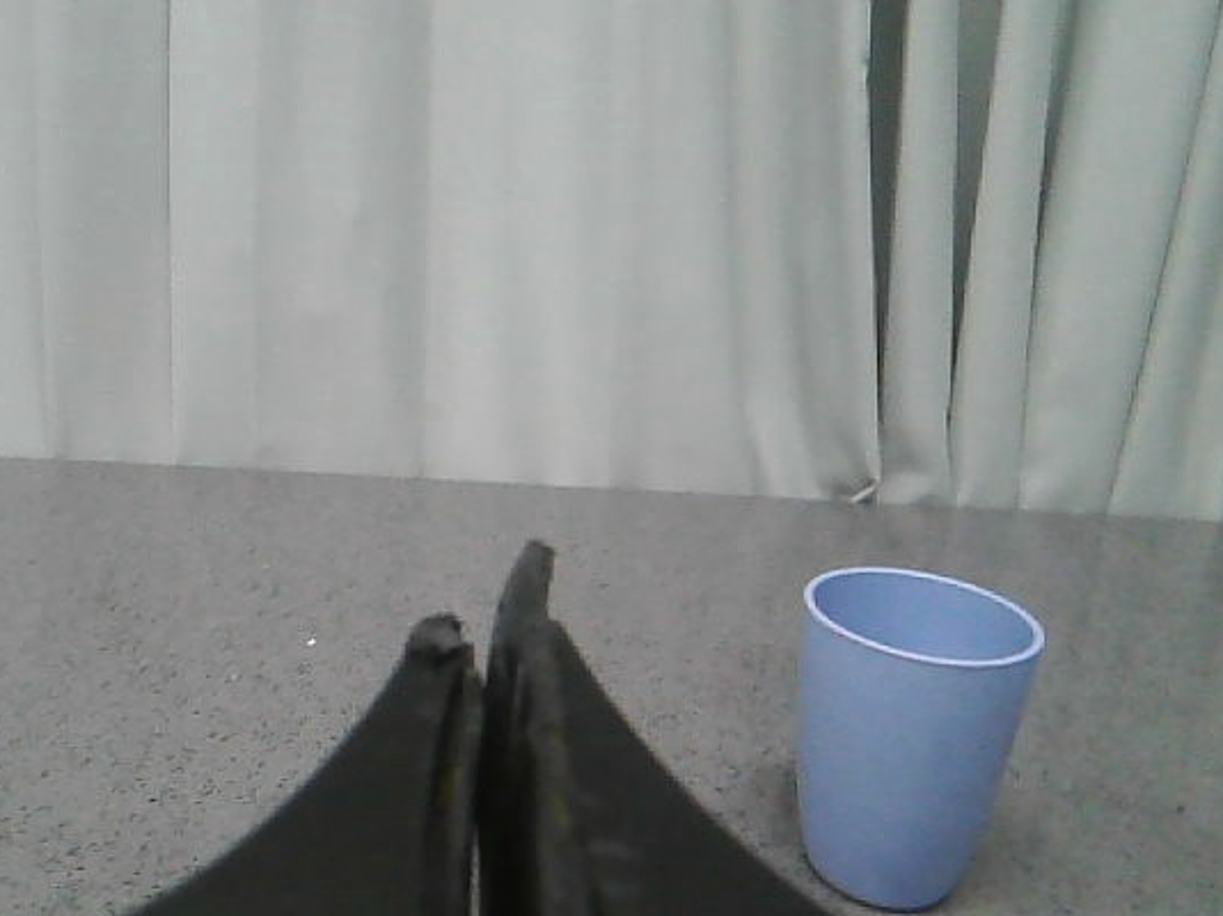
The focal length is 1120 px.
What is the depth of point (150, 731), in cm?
49.1
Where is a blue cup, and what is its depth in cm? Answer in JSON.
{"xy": [919, 660], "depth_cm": 36.2}
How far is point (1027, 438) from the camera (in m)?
0.850
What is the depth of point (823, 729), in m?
0.397
